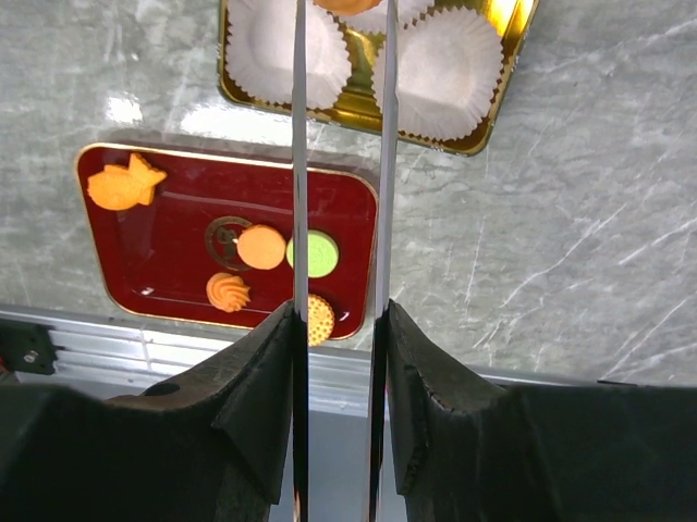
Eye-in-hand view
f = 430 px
**Suppose a camera move to centre the tray at (160, 249) is too large. Which side of centre will the tray at (160, 249) end up on, left or right? Format: JSON**
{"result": "right"}

**If the orange swirl at (225, 290) is struck on the side facing away from the orange fish at (120, 187), which way does it get knocked from the camera's view, left or right? Format: JSON**
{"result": "left"}

**Suppose a fan blew on the tray at (160, 249) from the side that faces away from the centre of the picture. Which way would it get pushed, left or right? Format: JSON**
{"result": "right"}

**To centre the orange fish at (120, 187) in the shot, which way should the camera pan, left or right? Format: JSON**
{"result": "left"}

